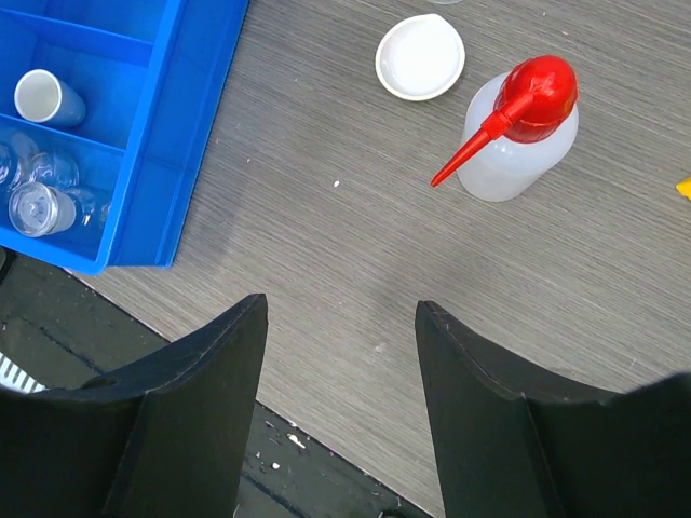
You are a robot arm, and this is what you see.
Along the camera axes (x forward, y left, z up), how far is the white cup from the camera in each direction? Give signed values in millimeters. [355, 257, 135]
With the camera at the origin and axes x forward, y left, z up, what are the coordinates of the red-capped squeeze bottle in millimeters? [190, -79, 63]
